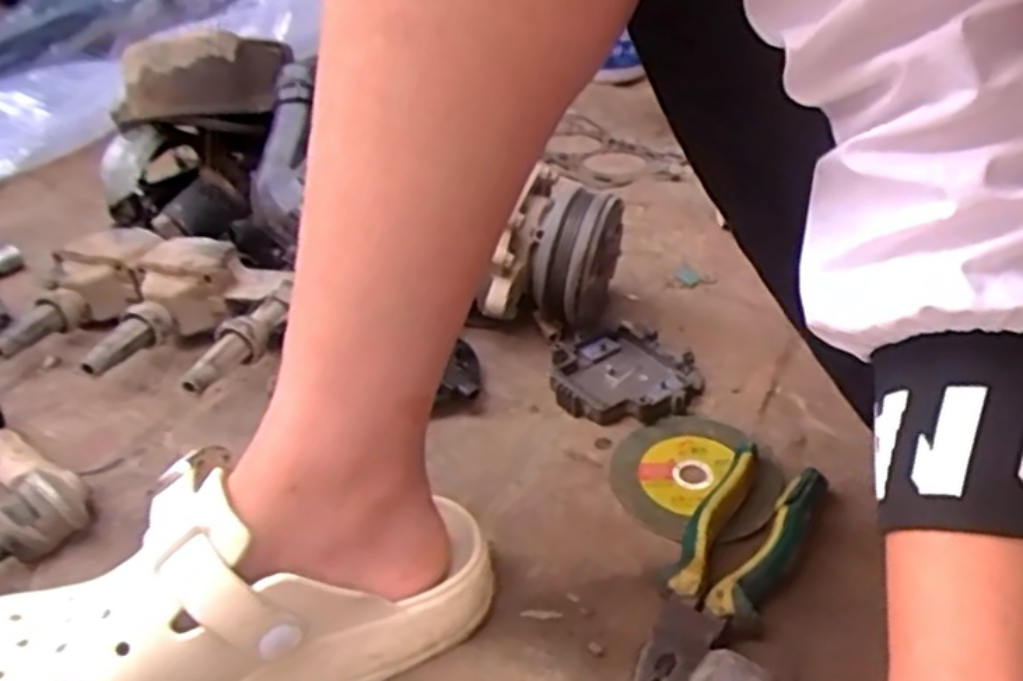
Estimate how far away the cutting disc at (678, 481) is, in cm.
52.2
